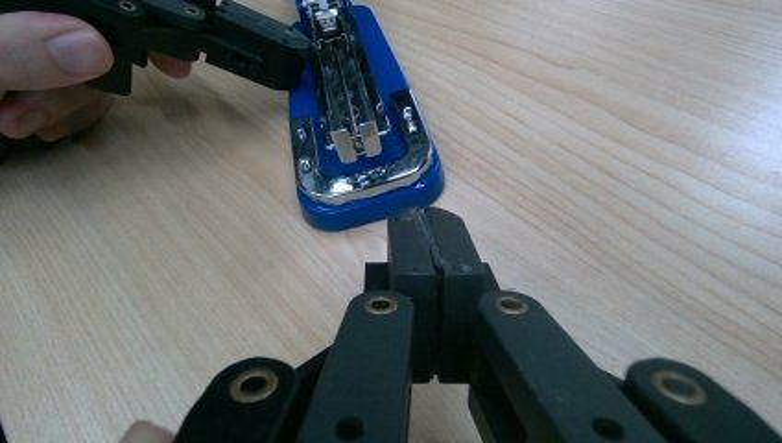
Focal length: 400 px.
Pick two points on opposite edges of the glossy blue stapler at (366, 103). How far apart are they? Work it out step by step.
Real size ≈ 5.2 cm
Opposite edges: (291, 122), (411, 92)
Size in pixels = √((411 - 291)² + (122 - 92)²) = 124 px
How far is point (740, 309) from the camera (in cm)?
12.2
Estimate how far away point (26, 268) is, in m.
0.17
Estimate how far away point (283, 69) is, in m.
0.17
